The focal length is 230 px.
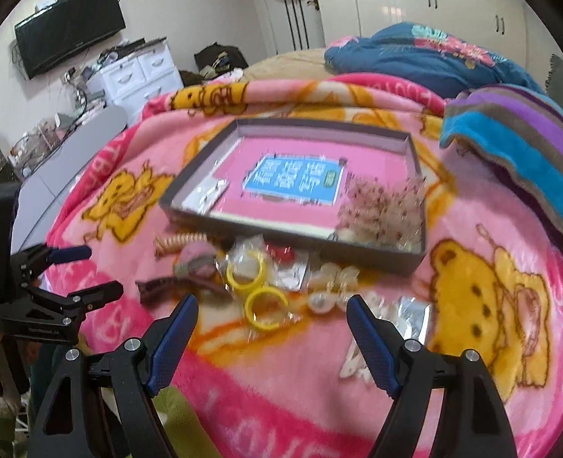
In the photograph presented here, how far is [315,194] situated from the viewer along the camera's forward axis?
28.3cm

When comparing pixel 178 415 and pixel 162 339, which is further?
pixel 178 415

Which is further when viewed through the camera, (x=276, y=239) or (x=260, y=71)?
(x=260, y=71)

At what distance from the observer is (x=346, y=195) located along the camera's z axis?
0.899ft

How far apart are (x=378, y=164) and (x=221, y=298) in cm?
27.7

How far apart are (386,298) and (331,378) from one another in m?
0.09

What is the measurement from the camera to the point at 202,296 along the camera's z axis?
0.21 meters

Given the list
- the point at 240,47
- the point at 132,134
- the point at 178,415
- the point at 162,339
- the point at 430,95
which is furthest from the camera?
the point at 240,47

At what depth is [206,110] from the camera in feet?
1.60

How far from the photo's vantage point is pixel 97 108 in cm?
87.1

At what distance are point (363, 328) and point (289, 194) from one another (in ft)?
0.71

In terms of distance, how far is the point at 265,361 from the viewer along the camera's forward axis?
0.17 m

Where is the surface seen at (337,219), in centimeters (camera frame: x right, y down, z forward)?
(6.3, -1.1, 25.5)

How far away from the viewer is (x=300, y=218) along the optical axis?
263mm

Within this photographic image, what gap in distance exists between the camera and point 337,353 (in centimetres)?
16.3

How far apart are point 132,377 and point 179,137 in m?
0.51

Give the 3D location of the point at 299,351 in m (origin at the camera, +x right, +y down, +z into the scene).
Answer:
(0.015, 0.099, 0.170)

